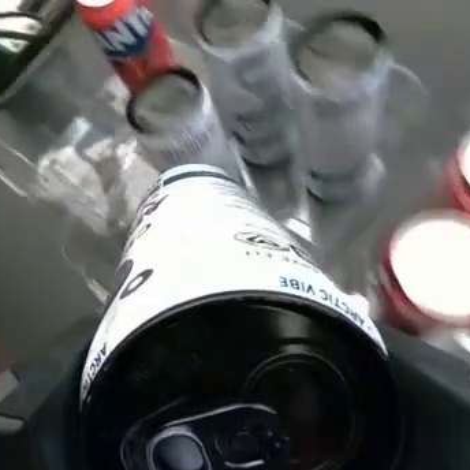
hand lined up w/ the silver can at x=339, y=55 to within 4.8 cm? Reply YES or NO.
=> NO
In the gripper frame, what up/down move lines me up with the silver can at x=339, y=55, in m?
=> 0.071 m up
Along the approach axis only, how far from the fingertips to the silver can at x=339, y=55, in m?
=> 0.188 m
